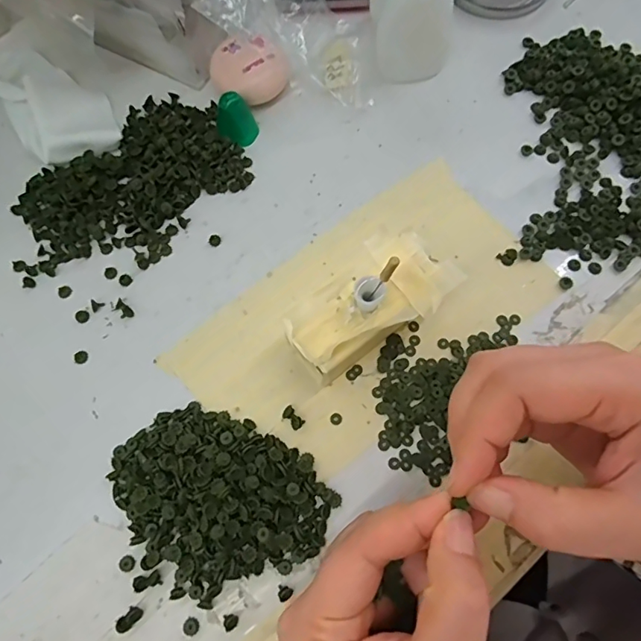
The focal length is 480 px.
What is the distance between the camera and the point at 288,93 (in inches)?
12.13

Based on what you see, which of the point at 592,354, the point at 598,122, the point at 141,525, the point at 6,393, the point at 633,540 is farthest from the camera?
the point at 598,122

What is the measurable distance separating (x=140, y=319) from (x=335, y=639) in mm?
185

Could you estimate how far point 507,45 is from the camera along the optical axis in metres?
0.321

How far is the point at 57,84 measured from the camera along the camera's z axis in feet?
1.024

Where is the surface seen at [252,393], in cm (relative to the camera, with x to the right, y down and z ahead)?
(-3.6, 3.9, 25.8)

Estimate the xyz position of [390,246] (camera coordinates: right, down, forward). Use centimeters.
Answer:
(3.6, -3.8, 24.7)

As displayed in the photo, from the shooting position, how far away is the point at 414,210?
11.34 inches

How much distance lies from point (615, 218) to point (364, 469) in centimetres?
20.0

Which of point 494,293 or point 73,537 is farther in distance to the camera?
point 494,293

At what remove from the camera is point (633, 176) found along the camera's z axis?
0.290m

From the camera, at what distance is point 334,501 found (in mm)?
237

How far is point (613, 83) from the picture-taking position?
29.2 cm

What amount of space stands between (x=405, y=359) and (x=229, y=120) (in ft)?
0.575

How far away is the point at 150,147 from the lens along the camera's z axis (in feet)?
0.955

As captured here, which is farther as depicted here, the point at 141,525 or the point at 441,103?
the point at 441,103

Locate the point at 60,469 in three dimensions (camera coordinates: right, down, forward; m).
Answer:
(-0.132, 0.076, 0.247)

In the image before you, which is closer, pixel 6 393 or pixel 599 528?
pixel 599 528

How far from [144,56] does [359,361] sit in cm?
24.3

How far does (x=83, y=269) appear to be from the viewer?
28.1 cm

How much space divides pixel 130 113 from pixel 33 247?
0.104 meters

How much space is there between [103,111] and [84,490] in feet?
0.751

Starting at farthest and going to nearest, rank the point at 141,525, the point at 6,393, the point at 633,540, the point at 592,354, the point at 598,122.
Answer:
the point at 598,122
the point at 6,393
the point at 141,525
the point at 592,354
the point at 633,540
